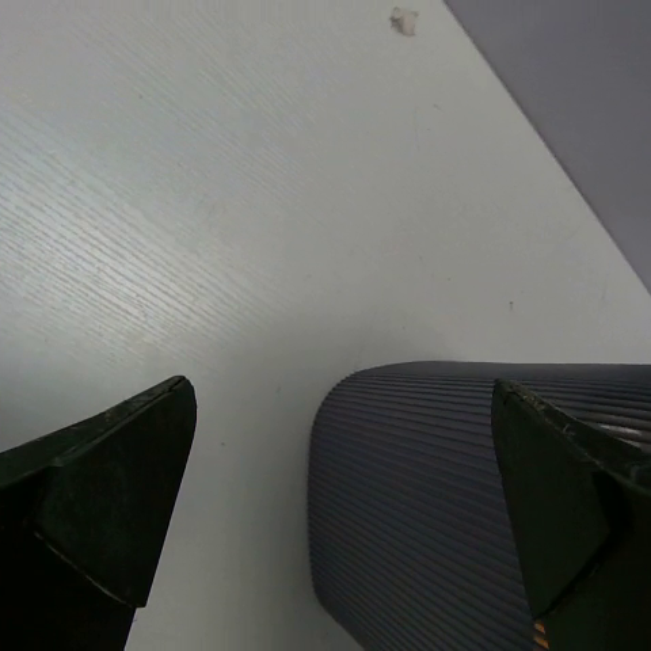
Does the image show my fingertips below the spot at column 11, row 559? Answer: no
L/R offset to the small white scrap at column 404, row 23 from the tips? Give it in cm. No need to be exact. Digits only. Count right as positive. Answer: 4
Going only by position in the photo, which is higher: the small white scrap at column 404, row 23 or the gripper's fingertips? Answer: the small white scrap at column 404, row 23
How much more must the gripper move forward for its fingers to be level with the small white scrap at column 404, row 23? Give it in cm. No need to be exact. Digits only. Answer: 38
